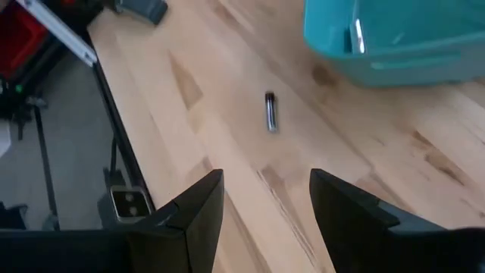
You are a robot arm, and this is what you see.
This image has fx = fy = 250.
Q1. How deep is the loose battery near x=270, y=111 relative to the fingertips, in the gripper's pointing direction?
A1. 15.8 cm

